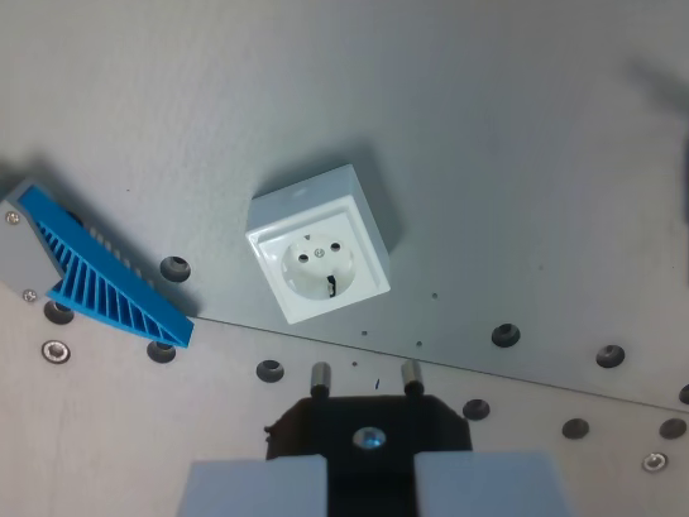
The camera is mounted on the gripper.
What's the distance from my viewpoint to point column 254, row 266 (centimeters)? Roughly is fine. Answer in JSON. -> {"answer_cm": 46}
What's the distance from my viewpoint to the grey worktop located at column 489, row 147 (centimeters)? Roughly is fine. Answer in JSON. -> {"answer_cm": 42}
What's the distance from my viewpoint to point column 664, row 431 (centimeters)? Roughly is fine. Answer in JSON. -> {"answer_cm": 51}
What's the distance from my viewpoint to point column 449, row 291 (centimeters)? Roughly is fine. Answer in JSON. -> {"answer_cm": 47}
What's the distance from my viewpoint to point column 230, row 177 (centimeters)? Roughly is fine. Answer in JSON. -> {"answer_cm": 43}
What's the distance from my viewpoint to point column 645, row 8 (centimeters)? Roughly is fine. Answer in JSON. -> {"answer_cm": 39}
